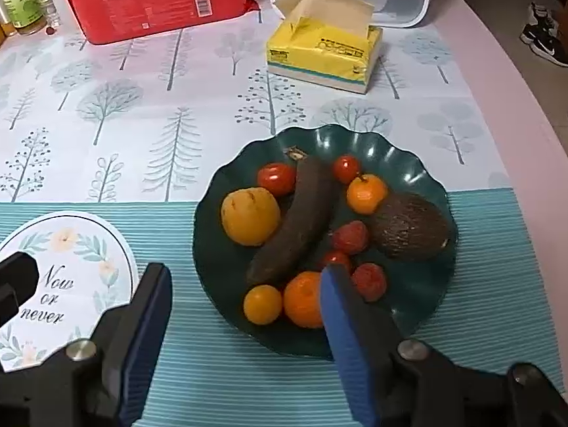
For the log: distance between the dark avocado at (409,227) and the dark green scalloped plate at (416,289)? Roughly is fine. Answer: 6 centimeters
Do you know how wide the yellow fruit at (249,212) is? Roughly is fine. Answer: 5 centimeters
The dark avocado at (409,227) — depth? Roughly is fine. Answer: 30 centimeters
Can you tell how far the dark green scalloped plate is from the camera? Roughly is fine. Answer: 31 centimeters
